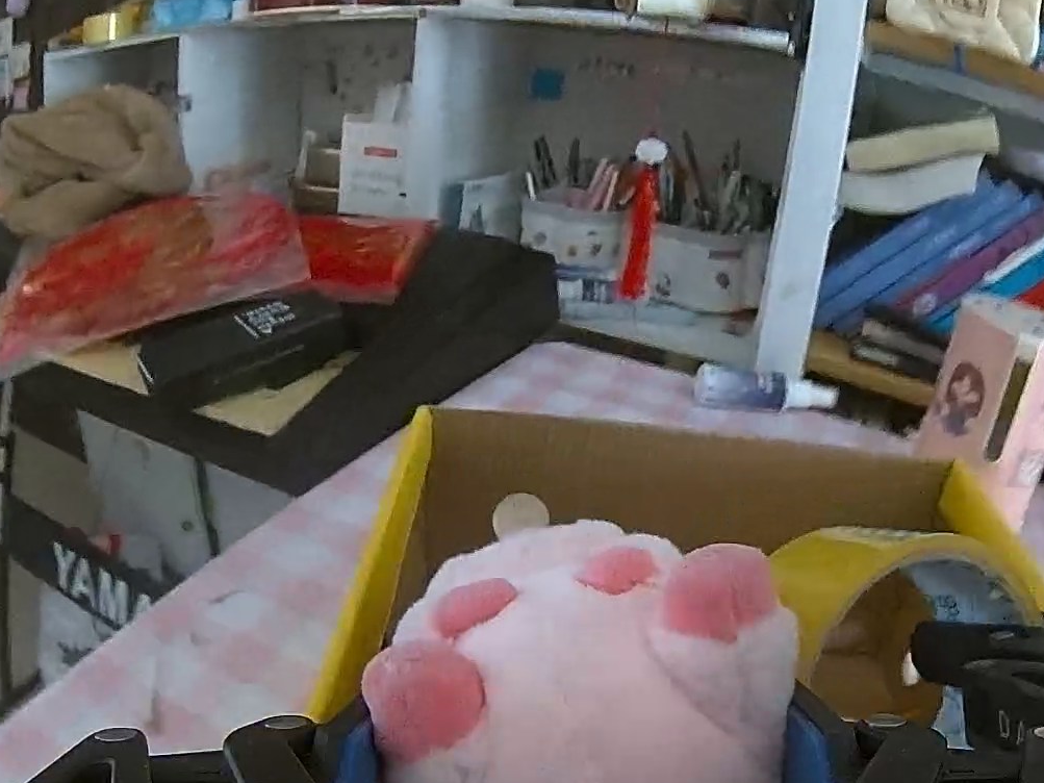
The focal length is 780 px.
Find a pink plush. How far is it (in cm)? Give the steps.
Position in the image: (578, 701)
Edges: (370, 708), (786, 708)
Size in pixels = 786 - 370 = 416 px
Actual size ≈ 6.2 cm
Depth = focal length · actual size / size in pixels = 780 · 6.2 / 416 = 11.6 cm
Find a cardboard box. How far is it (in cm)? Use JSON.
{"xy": [693, 489], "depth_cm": 32.8}
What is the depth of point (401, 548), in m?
0.26
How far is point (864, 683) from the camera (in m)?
0.36
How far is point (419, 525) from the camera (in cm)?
31.1
